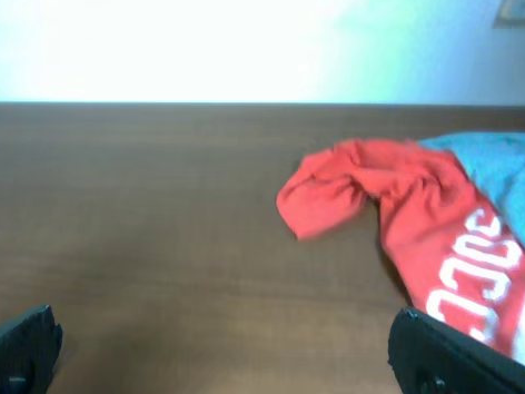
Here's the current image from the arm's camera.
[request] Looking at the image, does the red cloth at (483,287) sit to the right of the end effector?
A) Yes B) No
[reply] A)
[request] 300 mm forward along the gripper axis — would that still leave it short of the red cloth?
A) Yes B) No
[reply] B)
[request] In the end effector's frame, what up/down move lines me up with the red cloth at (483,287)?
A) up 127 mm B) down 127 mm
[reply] B)
